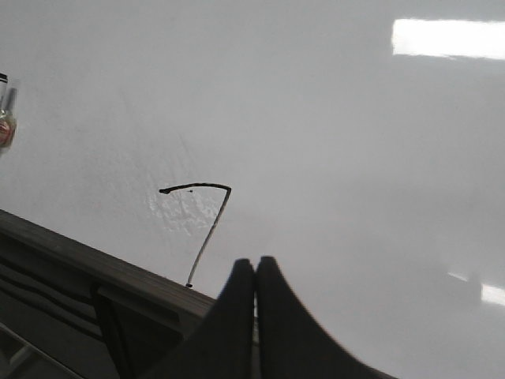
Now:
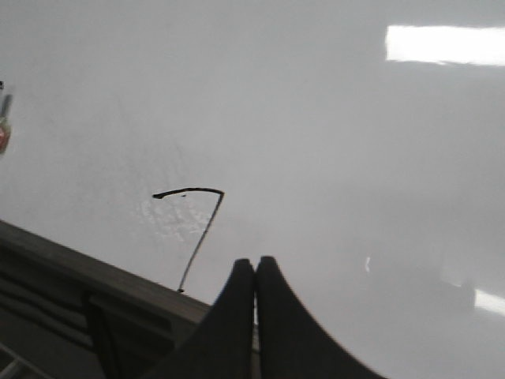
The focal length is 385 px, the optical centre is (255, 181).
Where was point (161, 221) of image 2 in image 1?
[168, 216]
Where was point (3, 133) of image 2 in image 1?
[8, 127]
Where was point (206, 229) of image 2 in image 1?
[213, 224]
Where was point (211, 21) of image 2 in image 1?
[217, 14]
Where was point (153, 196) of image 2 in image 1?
[160, 191]
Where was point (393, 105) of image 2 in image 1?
[402, 101]
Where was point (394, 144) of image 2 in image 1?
[403, 141]
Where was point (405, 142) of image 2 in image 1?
[413, 138]
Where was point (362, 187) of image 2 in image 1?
[370, 184]
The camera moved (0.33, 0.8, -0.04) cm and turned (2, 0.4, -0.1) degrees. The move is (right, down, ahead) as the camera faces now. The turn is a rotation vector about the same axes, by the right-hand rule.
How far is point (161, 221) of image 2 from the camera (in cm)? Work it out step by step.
Match in image 1: (168, 216)
Lens distortion: small
Corrected for the turn = (168, 216) rotated by (-2, -0.4, 0.1) degrees = (165, 230)
Parallax in y = 230 - 221 = 9 px, too small to triangulate
Depth by eye ~ 36.7 cm
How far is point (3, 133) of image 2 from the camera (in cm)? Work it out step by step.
Match in image 1: (8, 127)
Lens distortion: small
Corrected for the turn = (8, 127) rotated by (-2, -0.4, 0.1) degrees = (5, 140)
Parallax in y = 140 - 133 = 7 px, too small to triangulate
Depth by eye ~ 46.0 cm
